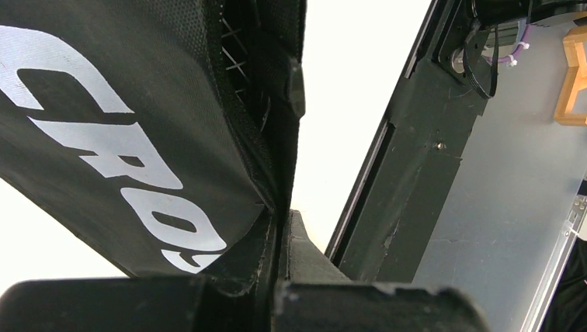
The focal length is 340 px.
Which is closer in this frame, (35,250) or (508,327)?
(35,250)

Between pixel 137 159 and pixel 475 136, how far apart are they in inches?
17.65

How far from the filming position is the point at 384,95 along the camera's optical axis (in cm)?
37.8

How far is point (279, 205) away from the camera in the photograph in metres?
0.118

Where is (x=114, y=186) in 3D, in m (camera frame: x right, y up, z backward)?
(-0.107, -0.012, -0.199)

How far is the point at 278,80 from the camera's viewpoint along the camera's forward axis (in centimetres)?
10.0

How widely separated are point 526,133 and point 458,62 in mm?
215

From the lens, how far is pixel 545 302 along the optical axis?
2.187ft

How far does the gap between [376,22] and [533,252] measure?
1.767 ft

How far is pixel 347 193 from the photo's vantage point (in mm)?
375

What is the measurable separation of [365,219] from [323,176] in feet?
0.276

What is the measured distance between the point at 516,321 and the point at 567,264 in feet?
0.597

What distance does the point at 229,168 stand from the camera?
0.415ft

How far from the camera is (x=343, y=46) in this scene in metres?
0.341

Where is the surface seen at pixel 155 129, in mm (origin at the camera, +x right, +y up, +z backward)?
(-56, 15, -136)

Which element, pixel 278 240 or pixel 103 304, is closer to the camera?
pixel 103 304

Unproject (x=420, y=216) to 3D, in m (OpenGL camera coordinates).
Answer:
(0.167, -0.066, -0.437)

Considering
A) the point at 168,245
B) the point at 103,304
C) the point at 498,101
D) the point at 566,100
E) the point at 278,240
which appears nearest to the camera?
the point at 103,304

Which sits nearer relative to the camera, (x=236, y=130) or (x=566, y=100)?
(x=236, y=130)

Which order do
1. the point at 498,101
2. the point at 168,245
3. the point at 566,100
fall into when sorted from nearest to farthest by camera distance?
the point at 168,245
the point at 498,101
the point at 566,100

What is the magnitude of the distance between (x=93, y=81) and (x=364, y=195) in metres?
0.310

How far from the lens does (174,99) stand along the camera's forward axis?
0.375 feet

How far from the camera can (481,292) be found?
0.542 metres
